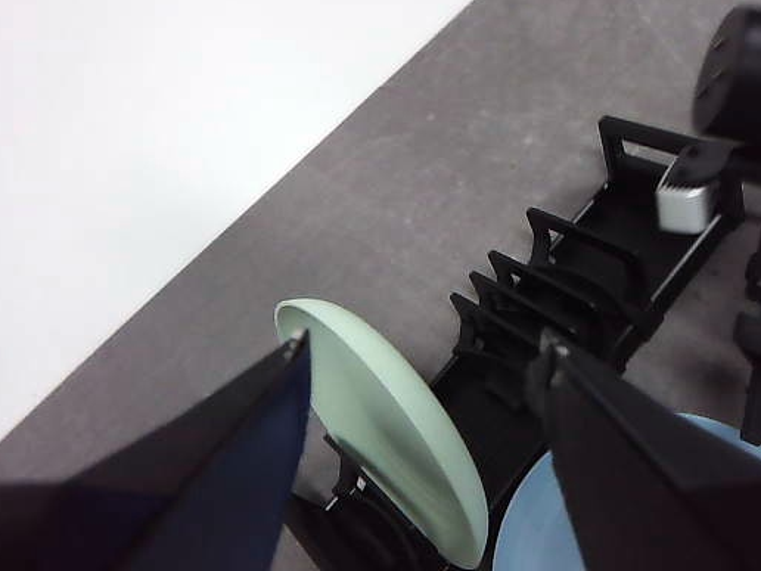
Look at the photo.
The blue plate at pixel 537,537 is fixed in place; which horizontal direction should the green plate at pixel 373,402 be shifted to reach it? right
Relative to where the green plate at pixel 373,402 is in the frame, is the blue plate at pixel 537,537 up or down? down
